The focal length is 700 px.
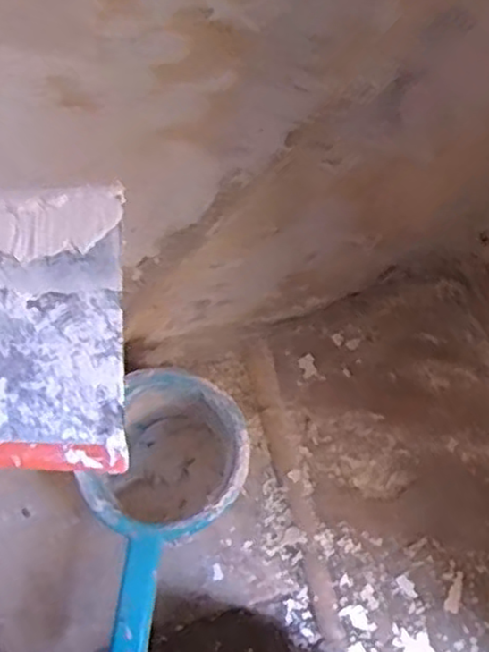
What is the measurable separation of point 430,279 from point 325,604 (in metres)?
0.343

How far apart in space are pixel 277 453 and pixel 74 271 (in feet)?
1.604

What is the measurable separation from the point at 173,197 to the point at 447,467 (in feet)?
1.282

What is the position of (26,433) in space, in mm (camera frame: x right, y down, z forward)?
(-81, 40, 263)

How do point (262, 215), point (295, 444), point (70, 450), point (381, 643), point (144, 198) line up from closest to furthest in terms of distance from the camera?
point (70, 450), point (144, 198), point (262, 215), point (381, 643), point (295, 444)

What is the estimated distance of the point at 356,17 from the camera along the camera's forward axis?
388 millimetres

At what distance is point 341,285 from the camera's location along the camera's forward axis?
723 mm

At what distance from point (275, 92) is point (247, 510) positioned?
1.375 feet

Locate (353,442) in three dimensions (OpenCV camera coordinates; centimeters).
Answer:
(11.0, 11.6, 70.7)

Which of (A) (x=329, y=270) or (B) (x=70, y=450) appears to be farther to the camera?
(A) (x=329, y=270)

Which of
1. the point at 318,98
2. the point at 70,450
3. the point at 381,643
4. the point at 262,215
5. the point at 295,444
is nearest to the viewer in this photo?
the point at 70,450

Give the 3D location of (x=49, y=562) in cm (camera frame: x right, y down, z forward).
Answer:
(-18.9, 22.9, 69.1)

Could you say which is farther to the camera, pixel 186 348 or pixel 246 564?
pixel 186 348

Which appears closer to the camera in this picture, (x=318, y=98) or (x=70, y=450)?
(x=70, y=450)

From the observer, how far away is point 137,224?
53.0 centimetres

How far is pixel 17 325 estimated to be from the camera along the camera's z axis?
0.856 feet

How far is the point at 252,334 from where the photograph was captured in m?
0.755

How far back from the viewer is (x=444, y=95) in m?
0.468

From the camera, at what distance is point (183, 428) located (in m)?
0.726

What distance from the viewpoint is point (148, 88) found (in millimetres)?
405

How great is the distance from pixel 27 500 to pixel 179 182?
392 millimetres

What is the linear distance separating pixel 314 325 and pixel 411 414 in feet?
0.449

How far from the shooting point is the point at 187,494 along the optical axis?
2.330ft
